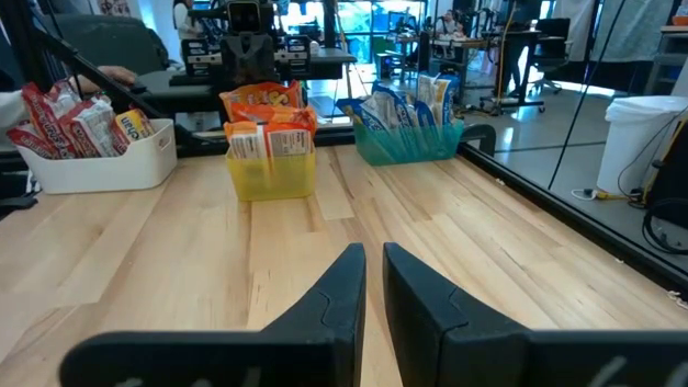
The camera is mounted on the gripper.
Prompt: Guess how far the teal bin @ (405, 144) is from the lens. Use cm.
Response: 62.4 cm

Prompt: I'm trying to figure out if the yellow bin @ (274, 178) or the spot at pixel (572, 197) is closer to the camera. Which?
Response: the yellow bin @ (274, 178)

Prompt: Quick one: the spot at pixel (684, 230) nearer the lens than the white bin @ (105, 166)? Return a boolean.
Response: false

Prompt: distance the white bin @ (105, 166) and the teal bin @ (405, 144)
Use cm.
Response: 47.7 cm

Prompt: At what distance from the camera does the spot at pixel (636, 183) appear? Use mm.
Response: 2233 mm

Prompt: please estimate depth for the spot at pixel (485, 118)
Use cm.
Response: 407.7 cm

